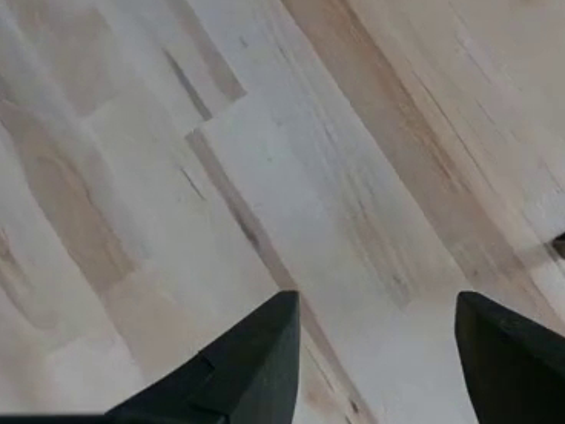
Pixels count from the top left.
camera range to the table near x=65, y=178	294mm
camera range to the point at x=561, y=139	251mm
camera range to the point at x=403, y=355	259mm
camera range to the point at x=68, y=43	297mm
camera range to the point at x=140, y=59	290mm
